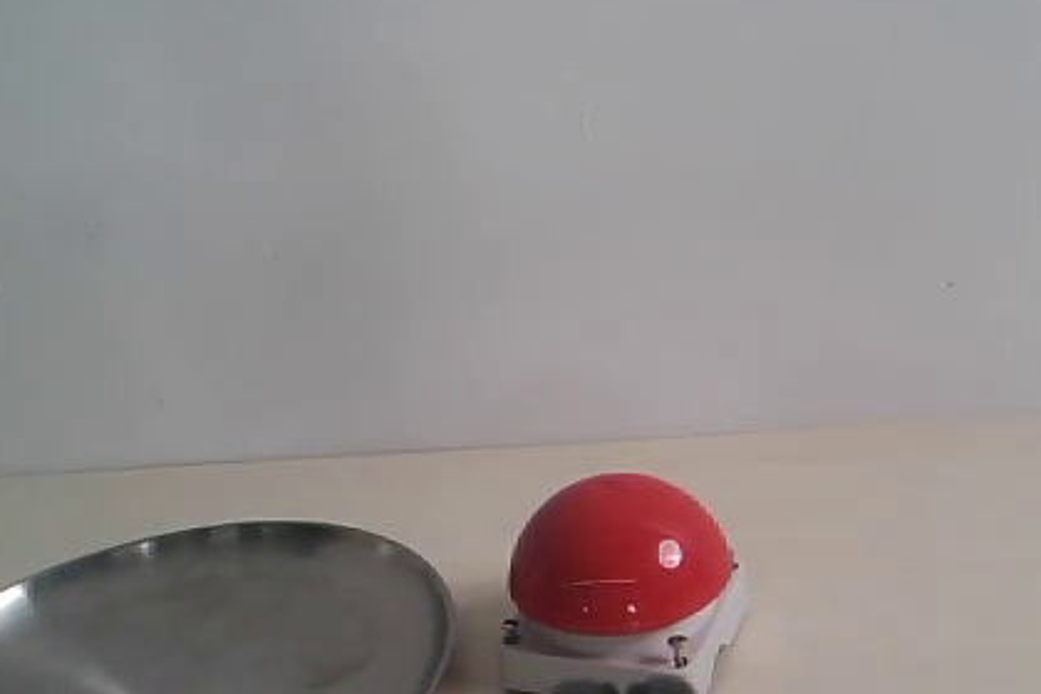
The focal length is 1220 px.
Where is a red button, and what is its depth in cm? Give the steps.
Position in the image: (623, 553)
Edges: (514, 553), (732, 553)
Apparent size = 732 - 514 = 218 px
Actual size ~ 8.7 cm
Depth = focal length * actual size / apparent size = 1220 * 8.7 / 218 = 48.7 cm
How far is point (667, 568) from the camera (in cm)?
46.4
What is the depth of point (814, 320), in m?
0.67
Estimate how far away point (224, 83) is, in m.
0.64
